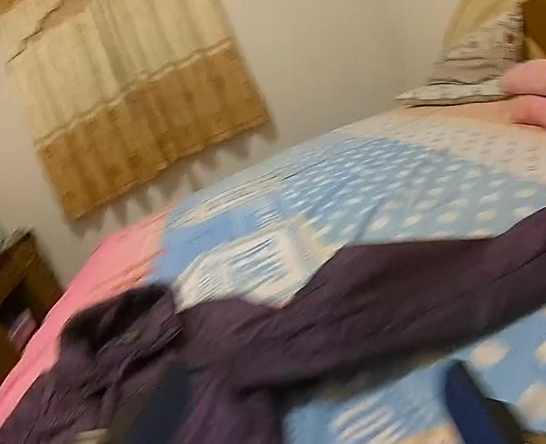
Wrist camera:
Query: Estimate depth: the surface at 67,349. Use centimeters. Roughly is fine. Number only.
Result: 49
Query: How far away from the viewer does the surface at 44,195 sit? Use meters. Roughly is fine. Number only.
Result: 2.17
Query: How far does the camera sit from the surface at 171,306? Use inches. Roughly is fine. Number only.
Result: 20
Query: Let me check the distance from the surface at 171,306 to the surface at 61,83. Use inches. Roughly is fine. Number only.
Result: 85
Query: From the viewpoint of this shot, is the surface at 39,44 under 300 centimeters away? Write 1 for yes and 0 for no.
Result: 1
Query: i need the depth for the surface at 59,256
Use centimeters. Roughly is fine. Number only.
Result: 230
